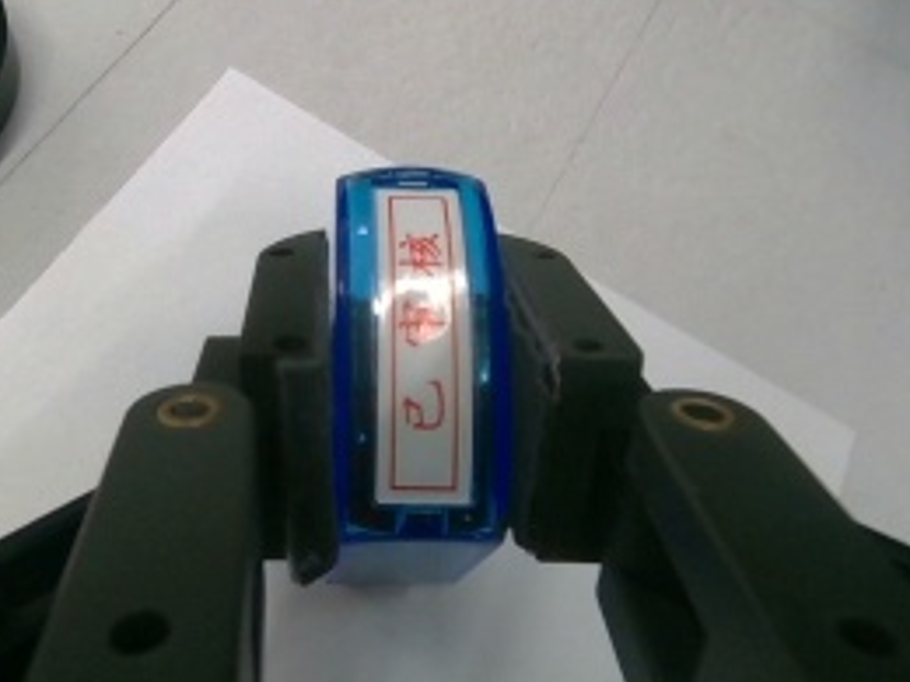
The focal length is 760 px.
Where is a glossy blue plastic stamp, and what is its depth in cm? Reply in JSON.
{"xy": [421, 410], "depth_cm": 9.4}
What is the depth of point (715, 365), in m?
0.153
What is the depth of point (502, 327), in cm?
9.6
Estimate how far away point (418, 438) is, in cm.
9.4
